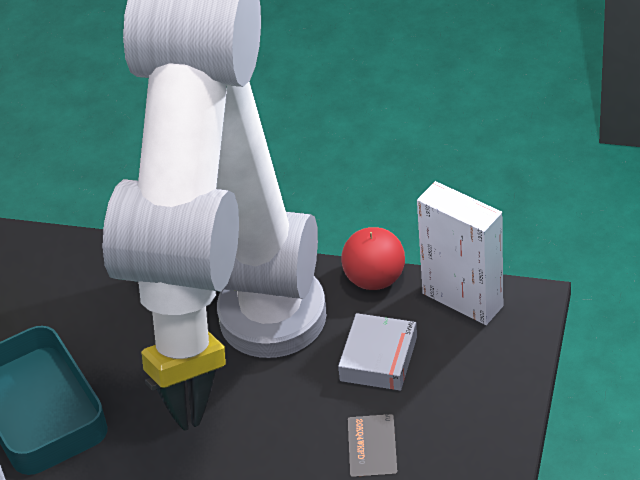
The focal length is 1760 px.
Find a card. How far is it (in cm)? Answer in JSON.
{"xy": [372, 445], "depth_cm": 204.7}
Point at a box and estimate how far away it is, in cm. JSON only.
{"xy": [378, 351], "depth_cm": 210.8}
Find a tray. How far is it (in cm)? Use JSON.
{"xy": [45, 402], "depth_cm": 212.9}
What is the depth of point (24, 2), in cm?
375.6
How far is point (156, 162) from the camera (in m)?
1.73
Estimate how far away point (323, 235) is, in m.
3.21
